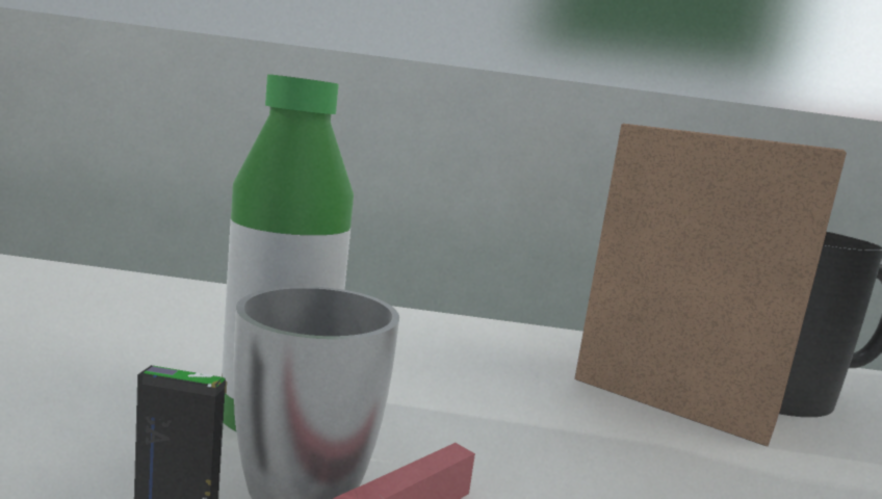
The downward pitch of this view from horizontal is 12 deg.
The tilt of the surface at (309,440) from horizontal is 84 deg.
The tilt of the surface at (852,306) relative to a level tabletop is 89 deg.
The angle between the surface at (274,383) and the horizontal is 89 deg.
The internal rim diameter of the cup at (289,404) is 5 cm.
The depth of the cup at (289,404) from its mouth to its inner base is 7 cm.
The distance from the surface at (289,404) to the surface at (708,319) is 23 cm.
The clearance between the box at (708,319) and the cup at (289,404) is 16 cm.
